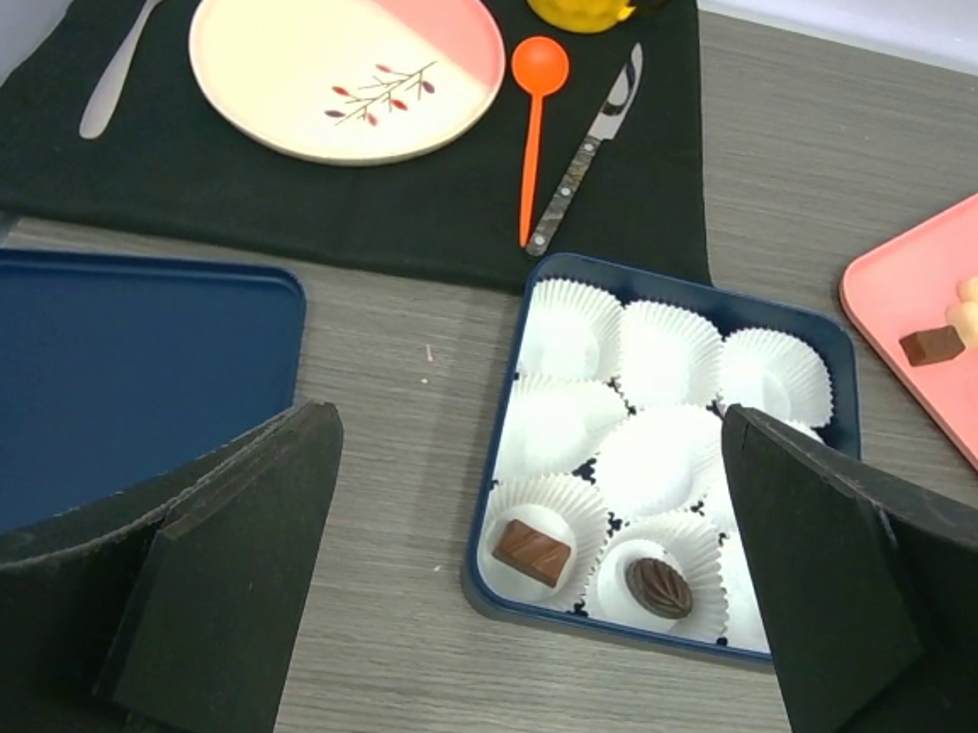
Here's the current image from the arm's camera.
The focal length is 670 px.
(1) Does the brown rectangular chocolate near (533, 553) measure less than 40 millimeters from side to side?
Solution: Yes
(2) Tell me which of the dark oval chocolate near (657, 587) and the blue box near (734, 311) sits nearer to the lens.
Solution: The dark oval chocolate is closest.
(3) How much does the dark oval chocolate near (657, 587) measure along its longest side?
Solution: Estimated 34 millimeters.
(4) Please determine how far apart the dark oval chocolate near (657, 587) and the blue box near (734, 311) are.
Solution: Just about 158 millimeters.
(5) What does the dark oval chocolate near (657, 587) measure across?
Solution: I'd estimate 23 millimeters.
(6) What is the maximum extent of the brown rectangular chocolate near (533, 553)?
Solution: Best guess, 33 millimeters.
